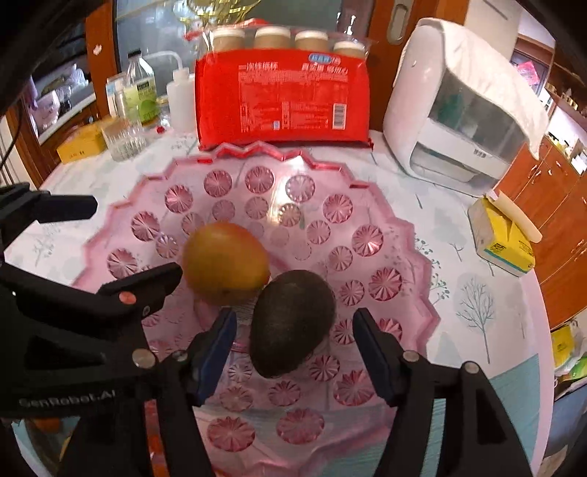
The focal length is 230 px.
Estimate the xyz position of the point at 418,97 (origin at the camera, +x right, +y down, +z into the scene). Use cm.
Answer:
(18.3, -22.9, 23.4)

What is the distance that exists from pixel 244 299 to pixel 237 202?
105 mm

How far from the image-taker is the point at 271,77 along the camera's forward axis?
24.1 centimetres

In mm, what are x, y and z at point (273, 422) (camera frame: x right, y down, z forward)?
(-13, 104, 109)

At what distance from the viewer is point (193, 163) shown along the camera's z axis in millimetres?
196

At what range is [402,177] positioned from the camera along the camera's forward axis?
1.082 feet

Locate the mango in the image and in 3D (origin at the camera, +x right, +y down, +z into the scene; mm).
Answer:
(225, 262), at (-46, 7, 144)

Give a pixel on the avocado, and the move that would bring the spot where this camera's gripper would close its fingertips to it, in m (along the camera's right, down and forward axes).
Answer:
(291, 323), offset (-0.003, 0.007, 0.002)

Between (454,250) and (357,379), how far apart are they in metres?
0.240

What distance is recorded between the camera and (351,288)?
0.183 metres

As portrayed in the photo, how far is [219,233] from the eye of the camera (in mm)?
147

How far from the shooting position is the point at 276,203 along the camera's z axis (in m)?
0.224

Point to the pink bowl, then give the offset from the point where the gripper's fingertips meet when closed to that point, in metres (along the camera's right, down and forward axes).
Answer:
(385, 228), offset (0.078, -0.058, 0.053)

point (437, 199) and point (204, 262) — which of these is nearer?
point (204, 262)

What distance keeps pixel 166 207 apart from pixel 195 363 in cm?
16.7

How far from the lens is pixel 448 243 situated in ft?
0.853

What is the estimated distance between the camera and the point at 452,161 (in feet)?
0.948

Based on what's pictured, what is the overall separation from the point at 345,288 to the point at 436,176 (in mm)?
305

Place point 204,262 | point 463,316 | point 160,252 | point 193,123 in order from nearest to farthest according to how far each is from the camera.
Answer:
point 204,262 < point 160,252 < point 463,316 < point 193,123

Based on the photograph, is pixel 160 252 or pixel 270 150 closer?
pixel 160 252
